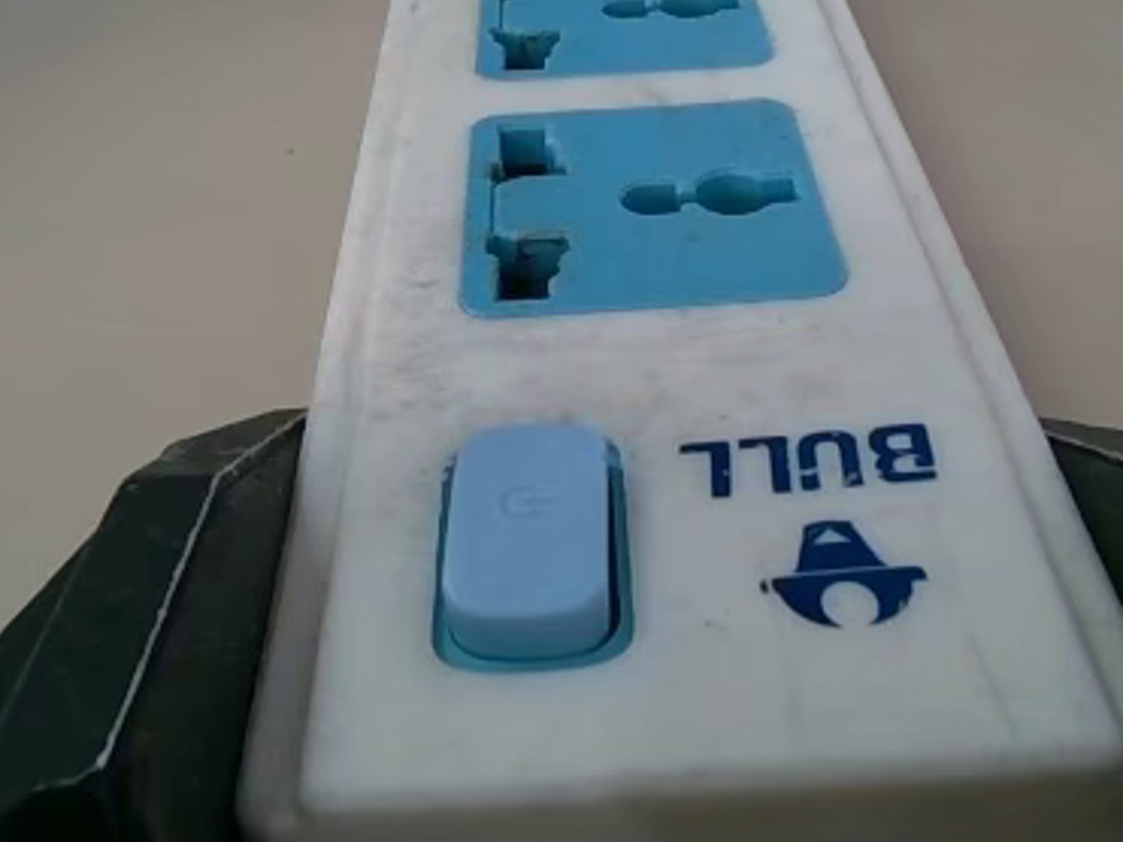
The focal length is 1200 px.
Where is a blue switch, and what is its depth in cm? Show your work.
Pixel: (534, 507)
Opposite edges: (443, 546), (622, 546)
Apparent span = 622 - 443 = 179 px
Actual span ~ 1.1 cm
Depth = focal length * actual span / apparent span = 1200 * 1.1 / 179 = 7.4 cm
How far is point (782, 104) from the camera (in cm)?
12.2
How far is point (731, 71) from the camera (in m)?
0.128
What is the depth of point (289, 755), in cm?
6.8
